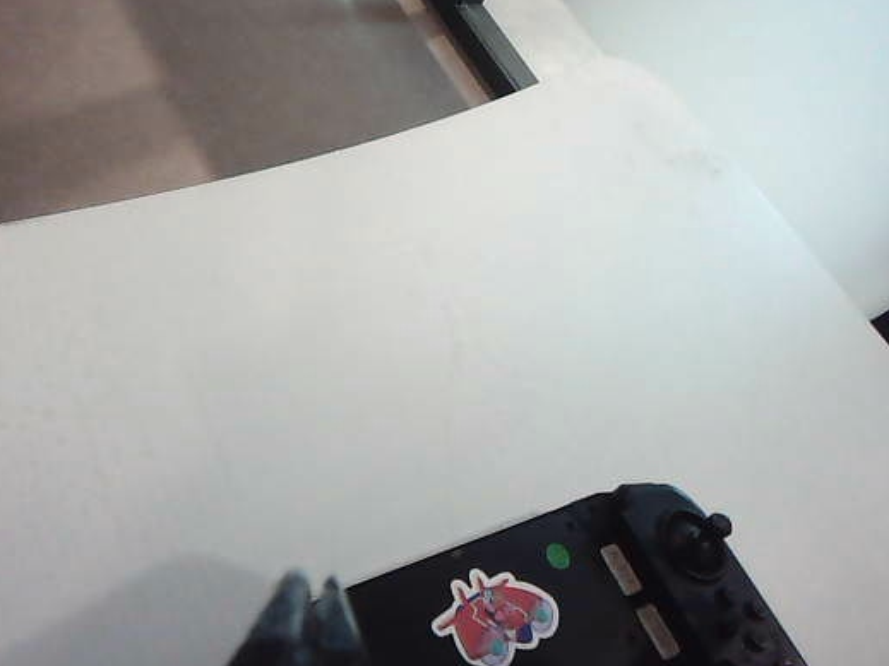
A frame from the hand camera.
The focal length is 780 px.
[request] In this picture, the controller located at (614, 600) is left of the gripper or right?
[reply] Right, no doubt.
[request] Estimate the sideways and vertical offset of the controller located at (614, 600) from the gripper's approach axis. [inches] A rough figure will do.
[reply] Move the gripper 4 in to the right and 7 in down.
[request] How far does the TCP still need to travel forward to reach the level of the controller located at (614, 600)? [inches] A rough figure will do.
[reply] 6 in more.
